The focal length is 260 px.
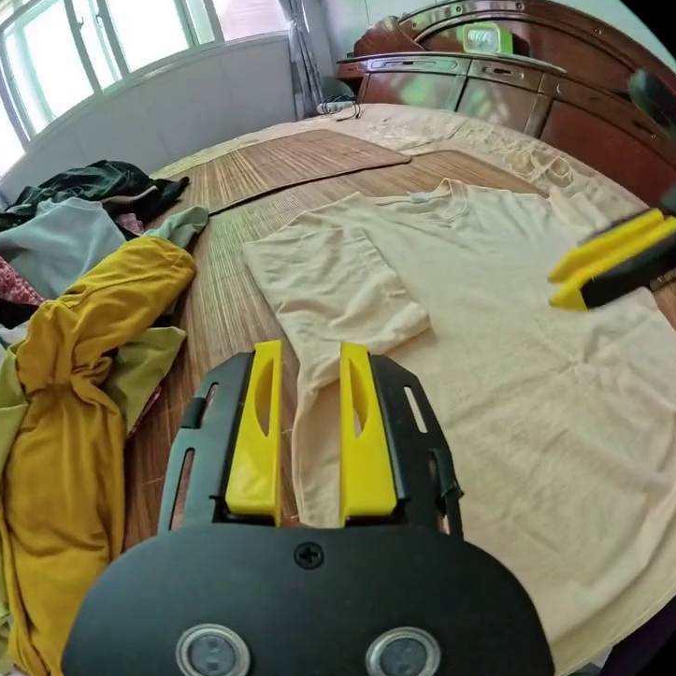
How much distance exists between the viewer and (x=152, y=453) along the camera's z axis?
0.848 ft

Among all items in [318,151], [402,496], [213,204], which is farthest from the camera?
[318,151]

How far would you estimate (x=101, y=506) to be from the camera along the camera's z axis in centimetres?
17.9

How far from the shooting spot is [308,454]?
247mm

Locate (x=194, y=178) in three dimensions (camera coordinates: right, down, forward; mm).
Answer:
(-623, -727, 943)

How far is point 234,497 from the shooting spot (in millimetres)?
58

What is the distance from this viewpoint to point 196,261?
49.6 centimetres

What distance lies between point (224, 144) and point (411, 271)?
1640 mm

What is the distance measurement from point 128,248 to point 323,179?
54.5 centimetres

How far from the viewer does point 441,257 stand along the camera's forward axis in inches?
16.51

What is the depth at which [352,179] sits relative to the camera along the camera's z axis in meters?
0.67

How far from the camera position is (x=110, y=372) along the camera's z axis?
27.9 centimetres

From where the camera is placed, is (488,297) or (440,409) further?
(488,297)

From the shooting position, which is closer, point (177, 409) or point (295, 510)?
point (295, 510)

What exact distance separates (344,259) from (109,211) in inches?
28.67

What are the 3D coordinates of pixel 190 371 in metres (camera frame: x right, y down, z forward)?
(-0.208, 0.046, 0.332)

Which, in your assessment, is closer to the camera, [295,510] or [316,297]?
[295,510]

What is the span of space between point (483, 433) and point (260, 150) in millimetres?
1393

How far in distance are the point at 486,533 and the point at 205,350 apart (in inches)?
16.11

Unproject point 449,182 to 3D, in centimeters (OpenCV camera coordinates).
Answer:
(29.6, -40.2, 59.1)

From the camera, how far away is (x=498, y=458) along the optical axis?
0.22 m

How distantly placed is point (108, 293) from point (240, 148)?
135.3 centimetres

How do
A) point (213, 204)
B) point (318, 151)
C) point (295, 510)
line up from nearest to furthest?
point (295, 510) < point (213, 204) < point (318, 151)
